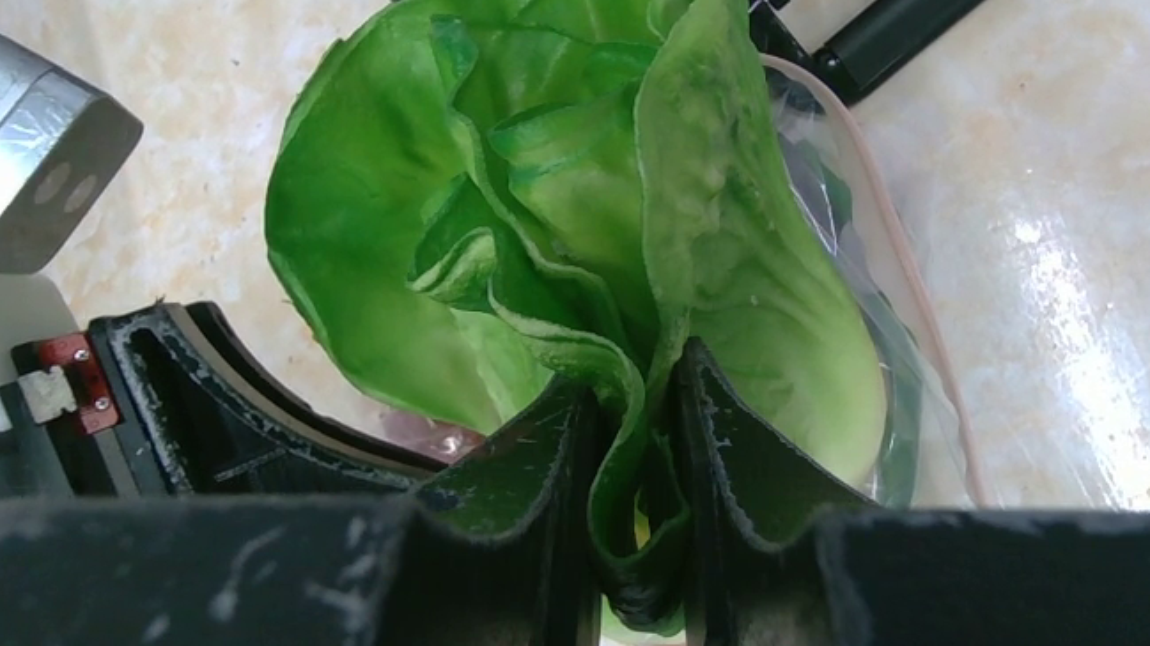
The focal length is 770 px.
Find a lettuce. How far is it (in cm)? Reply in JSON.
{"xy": [532, 215], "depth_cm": 12.7}
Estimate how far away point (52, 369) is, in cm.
14.0
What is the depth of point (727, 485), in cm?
8.0
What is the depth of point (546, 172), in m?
0.126
